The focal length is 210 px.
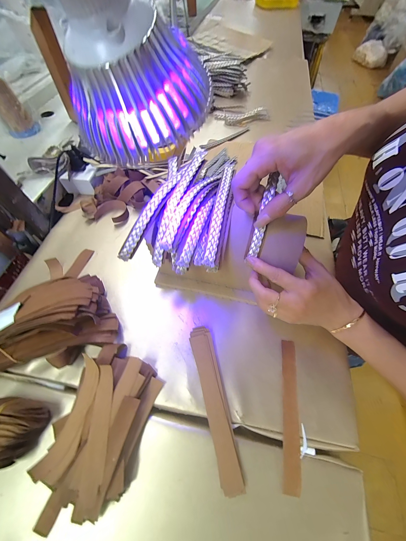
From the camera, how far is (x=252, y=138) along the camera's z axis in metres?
0.543

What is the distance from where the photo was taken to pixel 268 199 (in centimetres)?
24.1

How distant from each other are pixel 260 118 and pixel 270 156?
20.57 inches

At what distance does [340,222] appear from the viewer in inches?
16.37

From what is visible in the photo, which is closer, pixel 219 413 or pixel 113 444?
pixel 113 444

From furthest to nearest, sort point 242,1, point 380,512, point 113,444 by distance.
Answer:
point 242,1, point 380,512, point 113,444

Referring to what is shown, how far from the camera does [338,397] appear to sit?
10.56 inches

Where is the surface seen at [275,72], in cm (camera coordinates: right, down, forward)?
(28.3, -76.9, 80.2)

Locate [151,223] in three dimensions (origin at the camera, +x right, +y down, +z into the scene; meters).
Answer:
(-0.067, -0.061, 0.268)

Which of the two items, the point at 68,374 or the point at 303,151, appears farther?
the point at 68,374

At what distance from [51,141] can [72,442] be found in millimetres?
630

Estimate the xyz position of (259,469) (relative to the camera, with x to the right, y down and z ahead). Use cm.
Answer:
(6.5, 22.7, 23.5)

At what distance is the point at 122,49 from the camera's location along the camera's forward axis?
92 millimetres

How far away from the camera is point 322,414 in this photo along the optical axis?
0.259 meters

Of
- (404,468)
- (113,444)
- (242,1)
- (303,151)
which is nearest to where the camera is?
(303,151)

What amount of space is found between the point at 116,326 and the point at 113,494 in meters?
0.172

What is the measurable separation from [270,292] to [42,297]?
28.9cm

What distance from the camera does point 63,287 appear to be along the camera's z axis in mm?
280

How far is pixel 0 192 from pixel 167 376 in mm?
365

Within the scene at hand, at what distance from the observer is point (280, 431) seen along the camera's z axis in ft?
0.818

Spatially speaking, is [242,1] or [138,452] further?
[242,1]

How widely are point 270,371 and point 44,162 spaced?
0.561m

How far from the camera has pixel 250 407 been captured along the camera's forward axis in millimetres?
260
